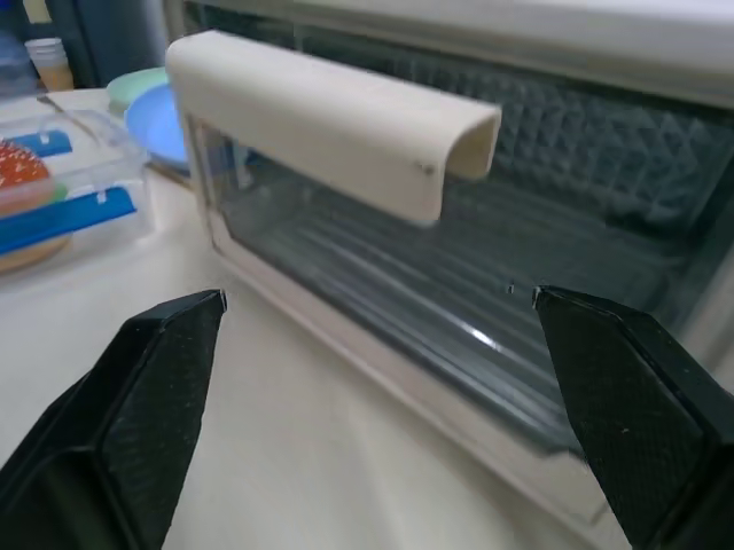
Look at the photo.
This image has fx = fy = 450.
How far from the spot at (457, 367) is the spot at (37, 54) (cm)?
Answer:
I get 111.9 cm.
How far from the spot at (275, 419) is the spot at (426, 199) (cm)?
Answer:
I get 14.9 cm.
How far from the spot at (190, 154) is the spot at (301, 268) (cm)?
Answer:
I get 9.2 cm.
Please compare the spot at (426, 199) and the spot at (275, 419) and say which is nearer to the camera.
Answer:
The closer one is the spot at (426, 199).
How much distance separates the camera from the spot at (457, 367) (cm)?
Answer:
Around 21.1 cm.
Out of the spot at (301, 268) and the spot at (37, 54), which one is the farther away?
Answer:
I think the spot at (37, 54).
